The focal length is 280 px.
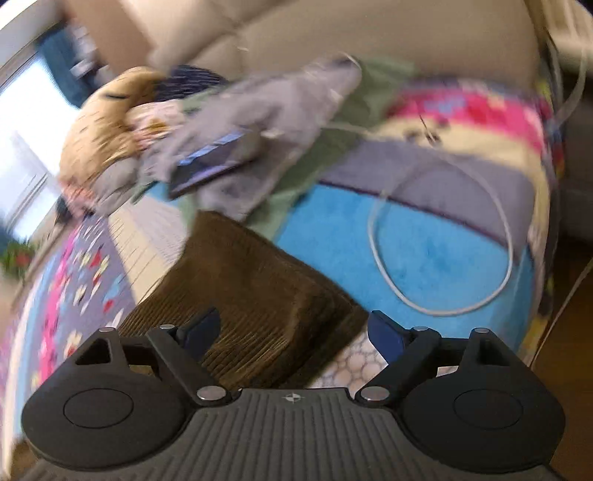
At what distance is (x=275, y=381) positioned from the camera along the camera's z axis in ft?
0.635

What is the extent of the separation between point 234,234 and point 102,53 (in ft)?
7.128

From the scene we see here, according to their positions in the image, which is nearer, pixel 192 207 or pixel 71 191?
pixel 192 207

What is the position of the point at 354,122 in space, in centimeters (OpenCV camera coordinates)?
(8.1, -16.8, 34.0)

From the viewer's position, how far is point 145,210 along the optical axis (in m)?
0.671

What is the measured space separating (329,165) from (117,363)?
321 millimetres

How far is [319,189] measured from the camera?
328 millimetres

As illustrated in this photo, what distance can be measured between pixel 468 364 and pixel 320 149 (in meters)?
0.305

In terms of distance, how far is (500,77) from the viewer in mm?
305

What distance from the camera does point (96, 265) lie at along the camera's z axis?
24.53 inches

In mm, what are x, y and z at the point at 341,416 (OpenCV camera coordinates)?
(10, 35, 50)

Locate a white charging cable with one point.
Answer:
[443, 312]

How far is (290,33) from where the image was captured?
0.595 m

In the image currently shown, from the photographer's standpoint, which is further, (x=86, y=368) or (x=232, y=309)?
(x=232, y=309)

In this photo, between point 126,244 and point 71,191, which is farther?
point 71,191

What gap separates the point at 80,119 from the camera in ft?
2.528

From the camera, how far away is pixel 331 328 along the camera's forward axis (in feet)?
0.674

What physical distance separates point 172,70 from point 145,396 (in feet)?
4.294

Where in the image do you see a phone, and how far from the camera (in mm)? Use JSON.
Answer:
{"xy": [219, 159], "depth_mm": 320}
